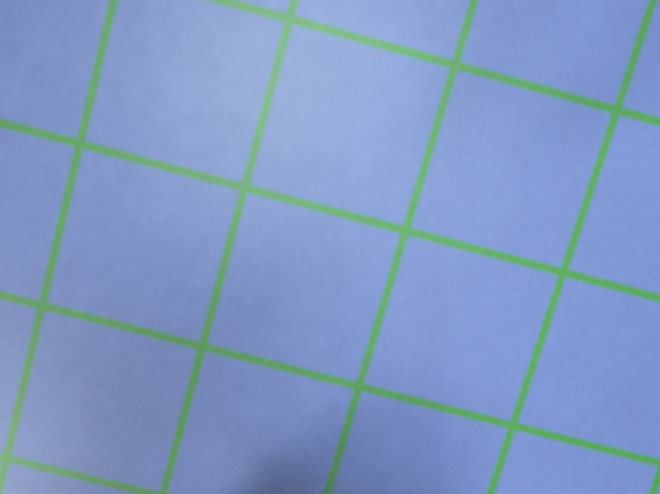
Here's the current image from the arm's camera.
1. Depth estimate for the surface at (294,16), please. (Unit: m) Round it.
0.24 m.
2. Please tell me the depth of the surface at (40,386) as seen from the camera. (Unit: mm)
245 mm.
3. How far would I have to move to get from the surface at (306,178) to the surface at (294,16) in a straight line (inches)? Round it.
2 in.
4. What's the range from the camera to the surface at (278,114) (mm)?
247 mm.
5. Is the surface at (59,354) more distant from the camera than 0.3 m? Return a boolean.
False
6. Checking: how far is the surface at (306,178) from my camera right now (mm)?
251 mm.
